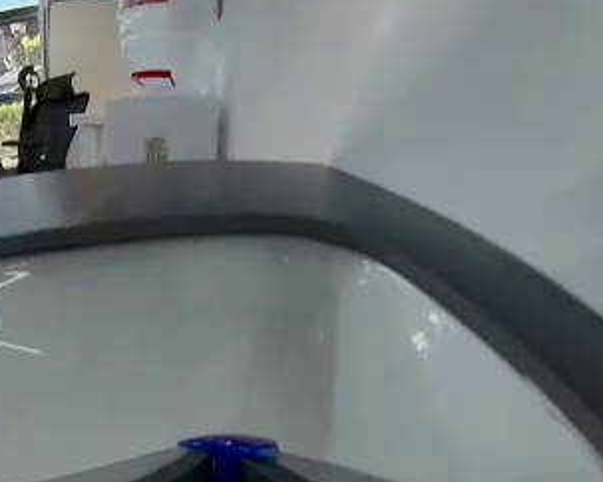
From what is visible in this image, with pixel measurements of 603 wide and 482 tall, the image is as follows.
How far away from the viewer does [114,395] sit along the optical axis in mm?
121

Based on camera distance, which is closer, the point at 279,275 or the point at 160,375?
the point at 160,375

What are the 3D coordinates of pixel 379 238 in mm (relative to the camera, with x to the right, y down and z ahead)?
(46, -2, 185)

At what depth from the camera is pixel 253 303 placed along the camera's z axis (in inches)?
6.47

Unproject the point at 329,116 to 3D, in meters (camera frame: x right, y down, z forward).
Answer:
(0.039, -0.159, 0.390)

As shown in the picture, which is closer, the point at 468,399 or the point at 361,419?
the point at 468,399

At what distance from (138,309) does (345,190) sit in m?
0.206

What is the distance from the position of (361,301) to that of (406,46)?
248mm

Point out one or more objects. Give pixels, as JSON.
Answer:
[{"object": "white wall", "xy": [484, 26]}]

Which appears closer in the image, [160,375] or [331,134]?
[160,375]

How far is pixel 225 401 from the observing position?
0.485ft

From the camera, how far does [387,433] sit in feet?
0.449

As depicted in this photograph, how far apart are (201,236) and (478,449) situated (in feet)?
0.546

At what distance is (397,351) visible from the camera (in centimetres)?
15.0

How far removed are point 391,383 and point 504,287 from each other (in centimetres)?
8.1

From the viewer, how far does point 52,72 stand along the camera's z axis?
185.3 centimetres

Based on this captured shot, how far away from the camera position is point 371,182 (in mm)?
332

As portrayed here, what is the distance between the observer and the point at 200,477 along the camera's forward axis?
0.074 metres
